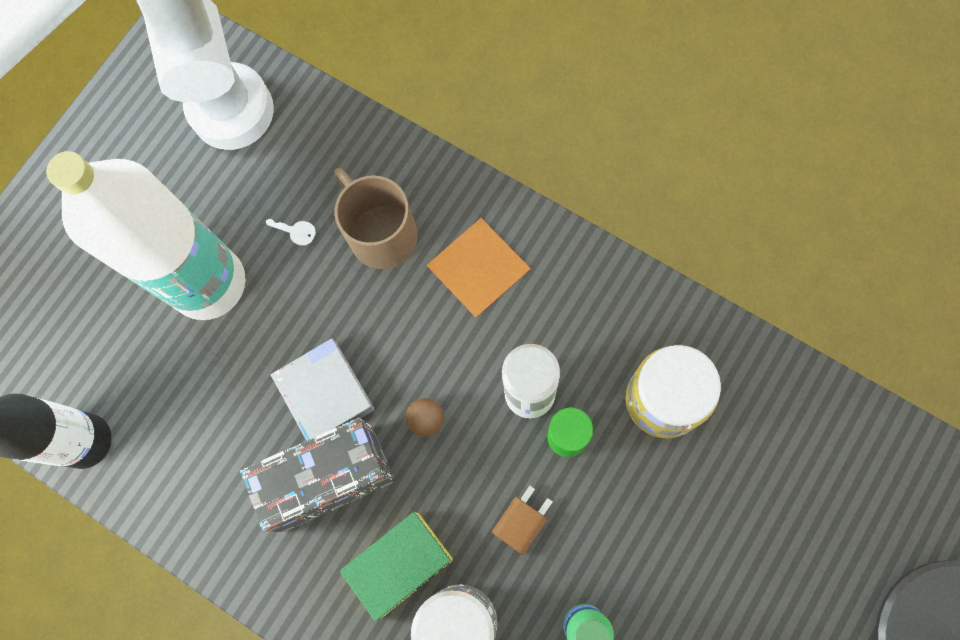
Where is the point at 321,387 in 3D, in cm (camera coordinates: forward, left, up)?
(91.7, 16.7, -7.1)

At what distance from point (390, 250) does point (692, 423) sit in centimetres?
35.5

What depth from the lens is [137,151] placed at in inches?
40.28

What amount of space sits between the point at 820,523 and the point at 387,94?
1487 mm

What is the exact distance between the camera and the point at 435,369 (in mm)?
943

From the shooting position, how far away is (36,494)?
73.31 inches

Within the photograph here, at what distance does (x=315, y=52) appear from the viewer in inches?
82.06

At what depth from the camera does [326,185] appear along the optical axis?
1.001 meters

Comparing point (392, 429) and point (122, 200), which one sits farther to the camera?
point (392, 429)

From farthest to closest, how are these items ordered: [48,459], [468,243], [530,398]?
[468,243] > [48,459] > [530,398]

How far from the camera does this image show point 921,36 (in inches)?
79.37

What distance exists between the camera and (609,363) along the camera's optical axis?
3.068ft

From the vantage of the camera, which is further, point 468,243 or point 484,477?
point 468,243

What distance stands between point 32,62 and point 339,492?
5.839ft

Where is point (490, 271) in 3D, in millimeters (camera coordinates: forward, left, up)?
(964, -12, 54)

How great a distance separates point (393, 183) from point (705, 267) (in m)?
1.159

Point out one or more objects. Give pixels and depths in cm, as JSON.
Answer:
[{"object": "plug", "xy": [521, 523], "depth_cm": 88.3}, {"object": "ball", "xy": [424, 417], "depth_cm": 89.1}]

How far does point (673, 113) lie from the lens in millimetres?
2001
